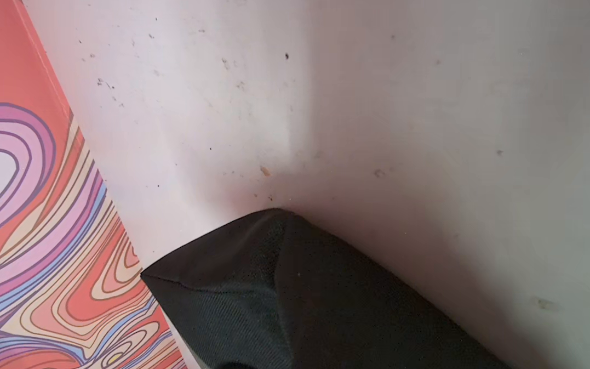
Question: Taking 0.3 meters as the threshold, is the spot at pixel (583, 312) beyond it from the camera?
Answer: no

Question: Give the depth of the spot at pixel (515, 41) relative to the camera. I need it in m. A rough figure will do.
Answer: ~0.12 meters

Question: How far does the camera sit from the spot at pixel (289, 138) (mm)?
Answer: ~202 millimeters

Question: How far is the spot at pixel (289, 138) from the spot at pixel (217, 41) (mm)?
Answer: ~63 millimeters

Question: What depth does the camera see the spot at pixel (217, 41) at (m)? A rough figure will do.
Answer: ~0.20 meters

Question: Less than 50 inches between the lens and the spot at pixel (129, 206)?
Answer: yes

